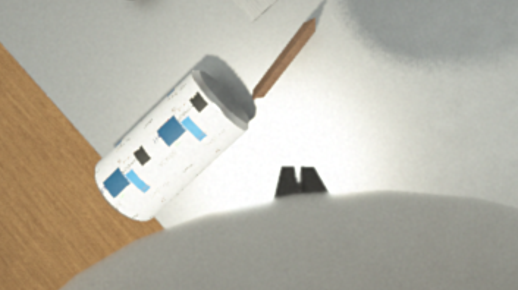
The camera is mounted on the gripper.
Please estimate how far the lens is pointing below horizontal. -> 79 deg.
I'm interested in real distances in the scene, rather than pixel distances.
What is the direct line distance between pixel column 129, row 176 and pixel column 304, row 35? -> 7 in.
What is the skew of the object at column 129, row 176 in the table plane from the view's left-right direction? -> 42 deg.
